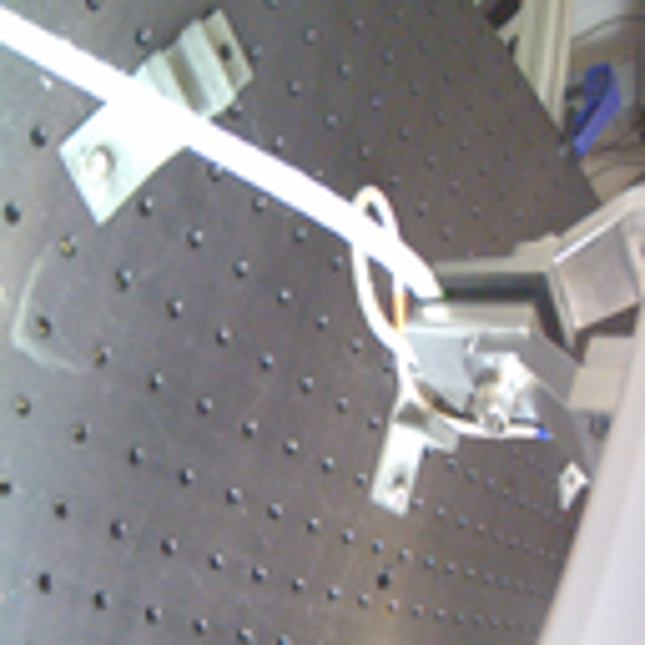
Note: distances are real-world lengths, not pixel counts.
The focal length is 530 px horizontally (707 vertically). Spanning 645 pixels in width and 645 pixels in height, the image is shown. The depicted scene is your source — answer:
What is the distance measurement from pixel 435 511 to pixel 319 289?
0.459 ft

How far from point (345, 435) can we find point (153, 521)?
0.353ft

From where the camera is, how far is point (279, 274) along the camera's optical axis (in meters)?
0.253

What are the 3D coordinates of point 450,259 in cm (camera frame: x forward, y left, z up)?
(32.9, -8.5, 3.0)

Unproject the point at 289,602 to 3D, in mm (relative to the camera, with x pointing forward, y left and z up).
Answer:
(260, 15, -109)

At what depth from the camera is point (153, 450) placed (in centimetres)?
21.7

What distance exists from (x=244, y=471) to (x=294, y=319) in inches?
2.37

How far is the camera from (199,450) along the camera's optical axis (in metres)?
0.230

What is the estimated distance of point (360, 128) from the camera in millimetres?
282

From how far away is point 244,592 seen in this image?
0.244 meters

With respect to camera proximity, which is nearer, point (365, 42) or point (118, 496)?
point (118, 496)

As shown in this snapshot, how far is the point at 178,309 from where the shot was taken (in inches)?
8.82

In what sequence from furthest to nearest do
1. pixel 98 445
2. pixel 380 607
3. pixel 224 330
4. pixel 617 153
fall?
pixel 617 153 → pixel 380 607 → pixel 224 330 → pixel 98 445

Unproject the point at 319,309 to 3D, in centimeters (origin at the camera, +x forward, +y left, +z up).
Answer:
(26.7, -0.1, 0.4)

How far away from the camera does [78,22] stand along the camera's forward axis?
0.628 feet

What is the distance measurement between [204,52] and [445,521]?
25.8cm

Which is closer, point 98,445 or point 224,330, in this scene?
point 98,445

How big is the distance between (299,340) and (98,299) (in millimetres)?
100

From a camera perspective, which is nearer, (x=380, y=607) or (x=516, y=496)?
(x=380, y=607)

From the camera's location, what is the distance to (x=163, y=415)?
0.719 feet

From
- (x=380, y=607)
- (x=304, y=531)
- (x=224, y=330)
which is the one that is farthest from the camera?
(x=380, y=607)

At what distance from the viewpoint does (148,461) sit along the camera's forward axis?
0.707ft

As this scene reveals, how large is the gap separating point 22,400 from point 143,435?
5.2 cm
